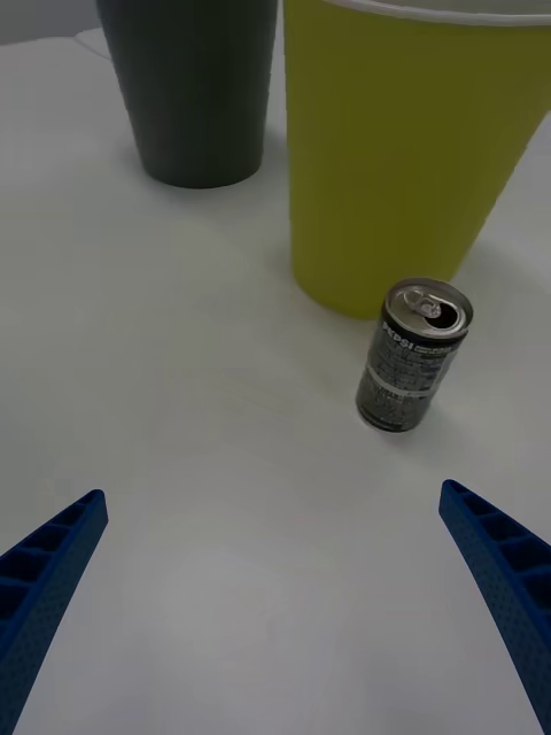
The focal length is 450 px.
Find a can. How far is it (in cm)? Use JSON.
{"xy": [418, 333], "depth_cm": 25.6}
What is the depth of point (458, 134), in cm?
27.0
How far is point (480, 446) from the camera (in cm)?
32.7
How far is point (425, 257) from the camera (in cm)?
35.4
